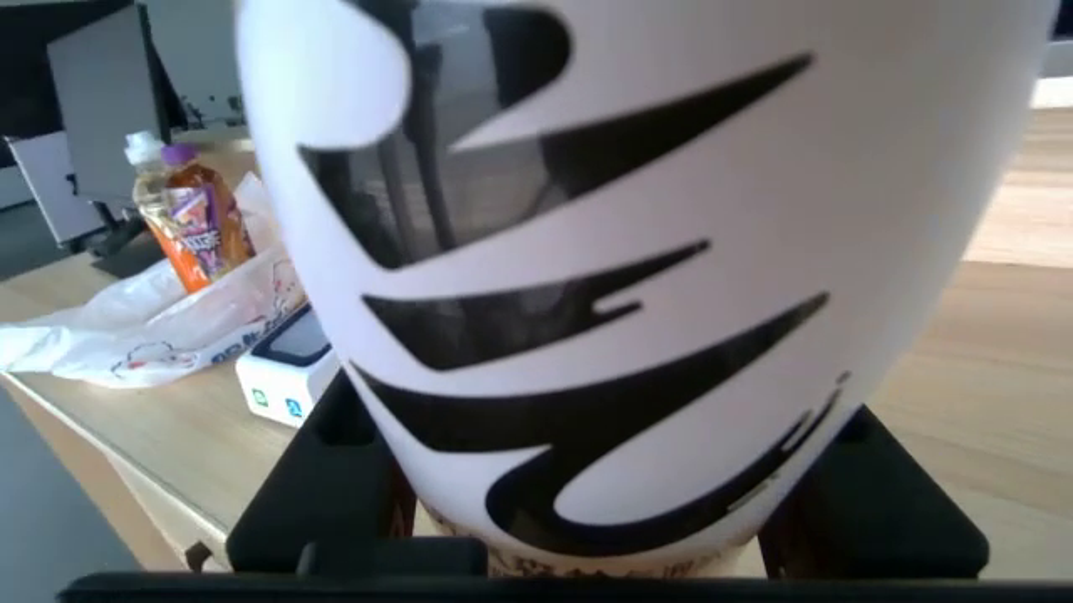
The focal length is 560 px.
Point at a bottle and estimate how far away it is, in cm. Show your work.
Location: (203, 208)
Edge pixels: (172, 224), (228, 191)
Apparent size = √((228 − 172)² + (224 − 191)²) = 65 px
True size ≈ 6.7 cm
Distance = focal length × true size / apparent size = 560 × 6.7 / 65 = 57.7 cm
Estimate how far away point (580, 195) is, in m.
0.045
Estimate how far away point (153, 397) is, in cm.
55.8
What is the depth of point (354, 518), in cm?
7.2
